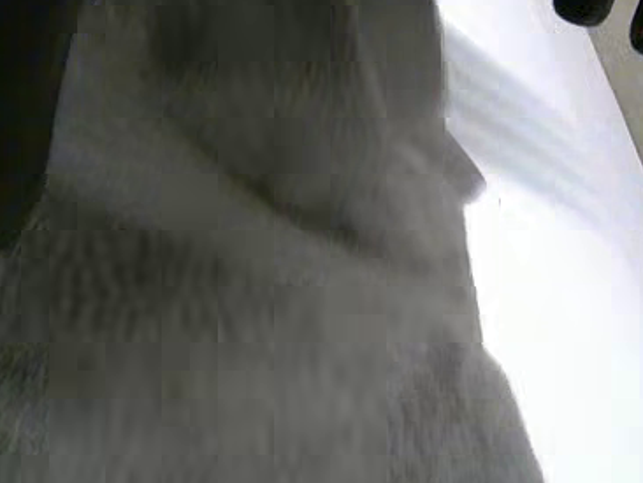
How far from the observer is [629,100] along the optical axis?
724 millimetres

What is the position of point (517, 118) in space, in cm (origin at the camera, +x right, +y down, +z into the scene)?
(14.3, -9.0, 49.3)

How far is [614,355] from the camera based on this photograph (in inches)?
17.03

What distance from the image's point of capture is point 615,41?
0.754 m

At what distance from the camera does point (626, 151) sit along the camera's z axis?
26.55 inches

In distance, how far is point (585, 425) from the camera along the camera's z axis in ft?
1.197

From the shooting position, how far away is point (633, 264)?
539 millimetres

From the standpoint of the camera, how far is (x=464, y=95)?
0.446 m

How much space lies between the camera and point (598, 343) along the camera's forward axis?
424 millimetres

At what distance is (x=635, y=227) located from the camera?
0.586 m
